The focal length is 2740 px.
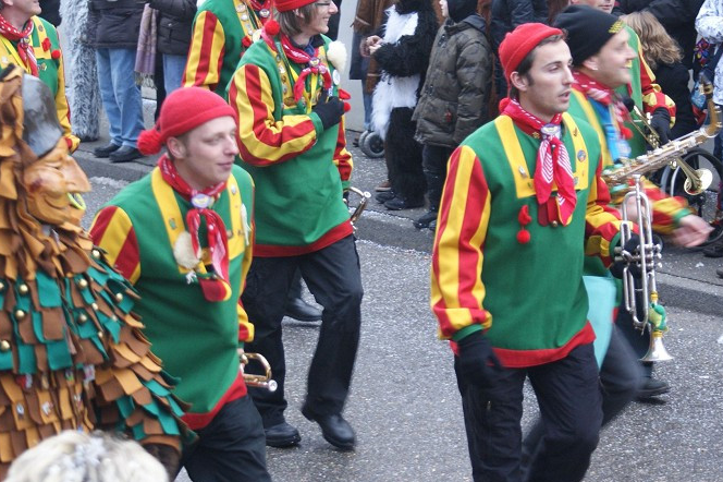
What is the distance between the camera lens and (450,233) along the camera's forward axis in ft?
28.5

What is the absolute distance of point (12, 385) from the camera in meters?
6.54

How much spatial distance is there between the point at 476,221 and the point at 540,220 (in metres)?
0.28

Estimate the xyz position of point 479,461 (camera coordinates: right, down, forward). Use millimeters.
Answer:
(389, 726, 9023)

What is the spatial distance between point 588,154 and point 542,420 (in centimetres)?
95

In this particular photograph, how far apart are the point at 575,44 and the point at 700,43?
22.8 ft

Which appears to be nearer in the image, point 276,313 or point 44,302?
point 44,302

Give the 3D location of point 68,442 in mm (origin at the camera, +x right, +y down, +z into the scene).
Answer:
(-556, 381, 5208)

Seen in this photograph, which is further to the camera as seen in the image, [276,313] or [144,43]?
[144,43]

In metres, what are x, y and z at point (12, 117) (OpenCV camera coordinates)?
(-0.82, -0.29, 6.45)

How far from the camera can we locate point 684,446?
1183 centimetres

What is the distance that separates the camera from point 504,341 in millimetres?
8910

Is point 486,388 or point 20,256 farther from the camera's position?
point 486,388

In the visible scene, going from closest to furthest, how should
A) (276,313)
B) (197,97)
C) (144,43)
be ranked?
(197,97) → (276,313) → (144,43)

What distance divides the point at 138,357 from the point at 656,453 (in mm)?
5089

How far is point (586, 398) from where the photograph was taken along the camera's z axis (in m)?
9.11

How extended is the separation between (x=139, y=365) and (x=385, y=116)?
12.4 meters

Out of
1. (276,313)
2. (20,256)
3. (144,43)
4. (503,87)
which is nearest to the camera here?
(20,256)

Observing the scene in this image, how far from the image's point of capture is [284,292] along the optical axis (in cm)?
1201

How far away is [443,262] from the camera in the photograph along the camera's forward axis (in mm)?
8677

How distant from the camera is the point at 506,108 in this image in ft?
30.3

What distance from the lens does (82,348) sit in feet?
22.0

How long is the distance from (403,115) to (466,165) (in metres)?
10.5
